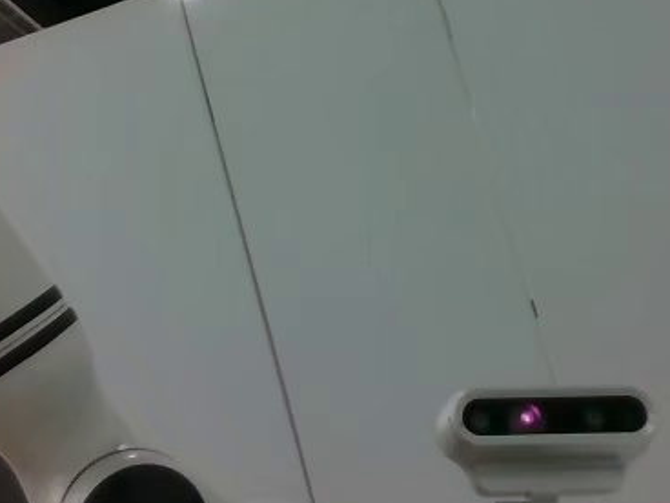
pixel <361, 246> depth estimate (m) ... 1.6
camera range to pixel <294, 4> (m) ... 1.6
camera-to-pixel <434, 6> distance (m) ... 1.6
distance between pixel <434, 6> and pixel <252, 128> (m) ... 0.3
pixel <294, 4> to pixel <406, 292> straight line (m) ... 0.5
range to pixel <485, 226> (m) ... 1.6
